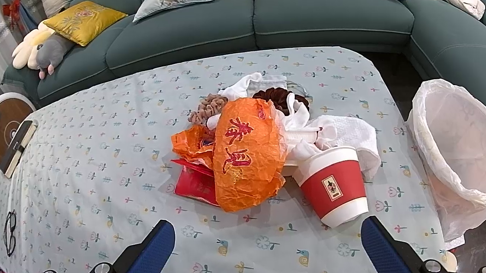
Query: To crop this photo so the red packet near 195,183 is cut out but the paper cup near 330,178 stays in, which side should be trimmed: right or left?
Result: left
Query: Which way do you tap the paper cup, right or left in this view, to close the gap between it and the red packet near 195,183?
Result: left
